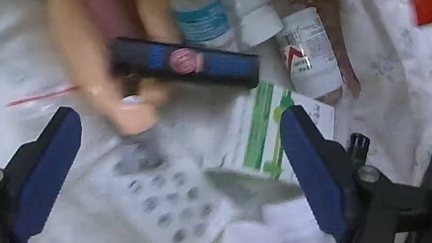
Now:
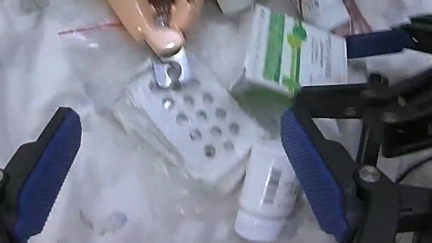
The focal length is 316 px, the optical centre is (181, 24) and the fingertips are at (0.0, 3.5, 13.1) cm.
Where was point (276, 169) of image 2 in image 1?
out of view
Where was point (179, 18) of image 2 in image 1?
[151, 92]
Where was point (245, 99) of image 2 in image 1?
[221, 179]
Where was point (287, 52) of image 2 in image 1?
[272, 131]
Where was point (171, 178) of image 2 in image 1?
out of view
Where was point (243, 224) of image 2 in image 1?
out of view
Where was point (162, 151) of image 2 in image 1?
[129, 235]
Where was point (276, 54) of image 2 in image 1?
[259, 135]
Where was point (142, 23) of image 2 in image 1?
[107, 94]
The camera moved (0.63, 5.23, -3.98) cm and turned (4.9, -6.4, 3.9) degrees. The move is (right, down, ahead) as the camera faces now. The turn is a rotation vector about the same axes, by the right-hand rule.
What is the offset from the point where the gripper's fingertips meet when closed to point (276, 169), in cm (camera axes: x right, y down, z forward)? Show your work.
In image 1: out of view, so can't triangulate
Estimated depth ~ 15.4 cm
Right of the camera ~ 5.2 cm
Down from the camera ~ 7.9 cm
Offset = (right, down, depth) - fingertips = (5.2, 7.9, 15.4) - (0.0, 3.5, 13.1) = (5.2, 4.4, 2.3) cm
Would closing now pinch that exact spot? no
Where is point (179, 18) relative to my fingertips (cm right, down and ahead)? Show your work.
In image 1: (151, 92)
Lens distortion: small
Without the rotation = (151, 92) rotated by (-4.9, 6.4, -3.9) degrees = (192, 121)
Shift in y = 121 - 18 = 103 px
Pixels from centre = 121 - 24 = 97 px
Depth = (focal length * move down - pixels from centre * move ahead) / shift = (316 * 5.23 - 97 * (-3.98)) / 103 = (1652.68 - (-386.06)) / 103 = 2038.74 / 103 = 19.8 cm
Right of the camera = (x - centre x) * depth / focal length = (179 - 181) * 19.8 / 316 = -0.1 cm
Down from the camera = (y - centre y) * depth / focal length = (18 - 24) * 19.8 / 316 = -0.4 cm
Offset = (right, down, depth) - fingertips = (-0.1, -0.4, 19.8) - (0.0, 3.5, 13.1) = (-0.1, -3.9, 6.7) cm
Would closing now pinch that exact spot? no
